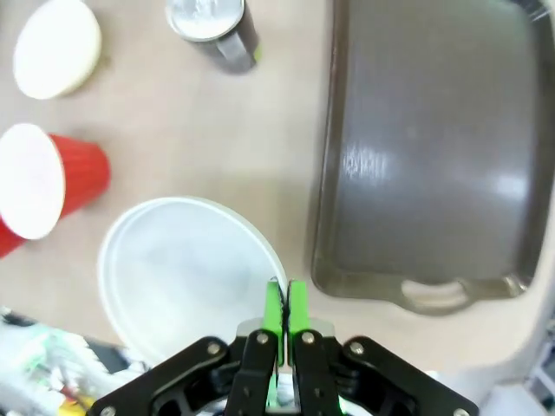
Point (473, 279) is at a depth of 32 cm.
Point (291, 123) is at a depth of 29 cm.
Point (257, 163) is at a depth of 30 cm.
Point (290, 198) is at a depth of 31 cm.
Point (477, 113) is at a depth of 28 cm.
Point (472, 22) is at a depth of 25 cm.
